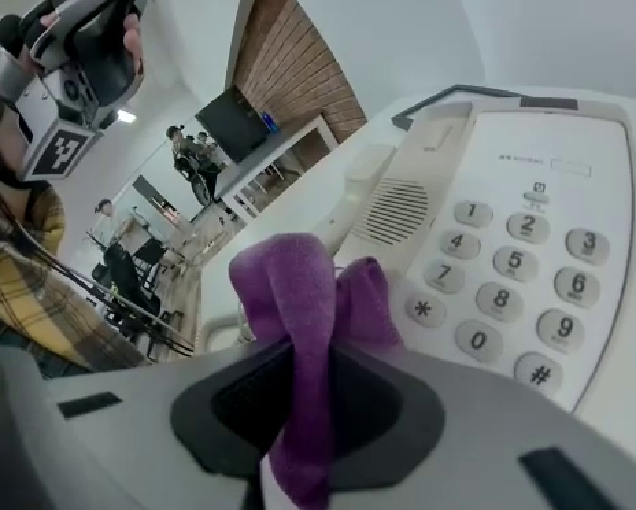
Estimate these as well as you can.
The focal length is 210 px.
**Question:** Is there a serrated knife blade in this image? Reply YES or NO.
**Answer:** NO

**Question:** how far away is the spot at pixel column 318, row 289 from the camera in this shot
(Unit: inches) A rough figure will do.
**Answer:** 4 inches

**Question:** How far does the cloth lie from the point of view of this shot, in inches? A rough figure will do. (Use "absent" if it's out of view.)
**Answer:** 4 inches

